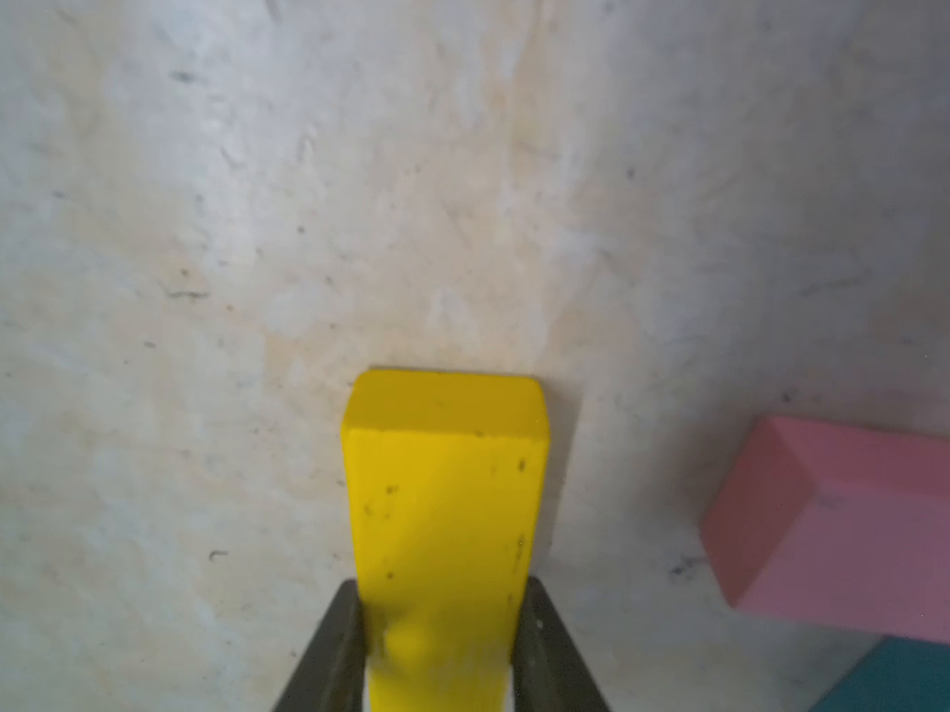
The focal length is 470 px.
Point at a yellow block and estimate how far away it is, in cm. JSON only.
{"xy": [445, 437], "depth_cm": 6.3}
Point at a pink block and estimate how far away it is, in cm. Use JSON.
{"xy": [867, 530], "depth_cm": 6.5}
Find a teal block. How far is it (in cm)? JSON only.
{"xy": [909, 675], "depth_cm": 9.2}
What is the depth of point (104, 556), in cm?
10.6
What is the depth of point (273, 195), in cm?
6.4
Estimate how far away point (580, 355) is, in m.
0.07
